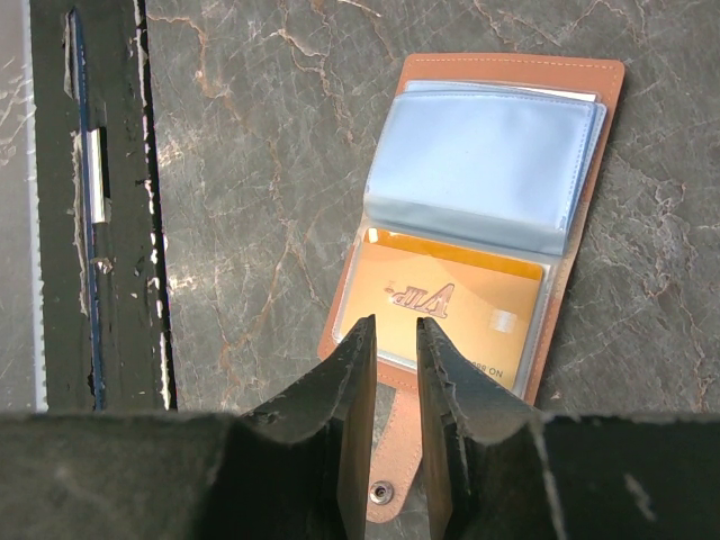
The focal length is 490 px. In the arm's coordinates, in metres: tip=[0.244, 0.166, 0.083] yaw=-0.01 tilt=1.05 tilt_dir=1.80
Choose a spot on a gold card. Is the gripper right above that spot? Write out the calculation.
Gold card: pixel (421, 278)
Spot straight below the gripper: (462, 326)
Gap right in the image ≈ -0.016 m
Gap up in the image ≈ 0.022 m
Image right, in the arm's axes = (cos(yaw), sin(yaw)) = (cos(-0.01), sin(-0.01)) = (1.000, -0.010)
Image up, in the arm's axes = (-sin(yaw), cos(yaw)) = (0.010, 1.000)
Move = gap right · image right + gap up · image up = -0.016 · (1.000, -0.010) + 0.022 · (0.010, 1.000) = (-0.016, 0.022) m
Goal = tip + move = (0.244, 0.166) + (-0.016, 0.022) = (0.228, 0.188) m
Distance to move = √((-0.016)² + 0.022²) = 0.027 m
Lined up (within 0.02 m)? 0.027 ≥ 0.02, so no
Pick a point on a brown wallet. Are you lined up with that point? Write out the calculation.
Brown wallet: pixel (586, 75)
Spot straight below the gripper: (462, 326)
Gap right in the image ≈ 0.057 m
Gap up in the image ≈ 0.103 m
Image right, in the arm's axes = (cos(yaw), sin(yaw)) = (cos(-0.01), sin(-0.01)) = (1.000, -0.010)
Image up, in the arm's axes = (-sin(yaw), cos(yaw)) = (0.010, 1.000)
Move = gap right · image right + gap up · image up = 0.057 · (1.000, -0.010) + 0.103 · (0.010, 1.000) = (0.058, 0.102) m
Goal = tip + move = (0.244, 0.166) + (0.058, 0.102) = (0.302, 0.268) m
Distance to move = √(0.058² + 0.102²) = 0.117 m
Lined up (within 0.02 m)? 0.117 ≥ 0.02, so no
